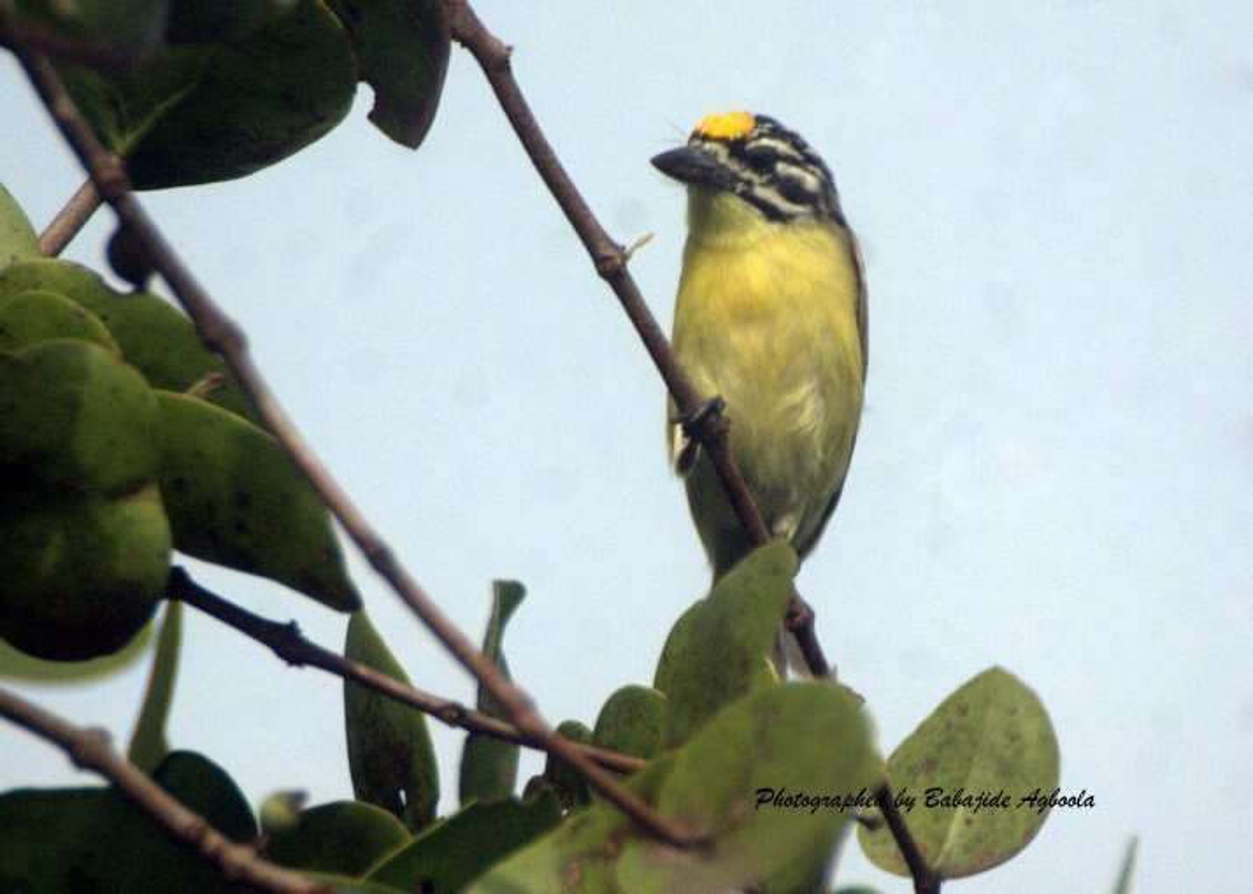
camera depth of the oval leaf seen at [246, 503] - 17.5 inches
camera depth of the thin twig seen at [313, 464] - 15.1 inches
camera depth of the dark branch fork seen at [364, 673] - 18.1 inches
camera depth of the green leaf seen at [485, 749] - 20.0 inches
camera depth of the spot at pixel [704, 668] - 18.8 inches
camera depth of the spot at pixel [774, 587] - 18.3 inches
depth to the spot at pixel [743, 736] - 15.3 inches
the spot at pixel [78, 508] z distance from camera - 16.8 inches
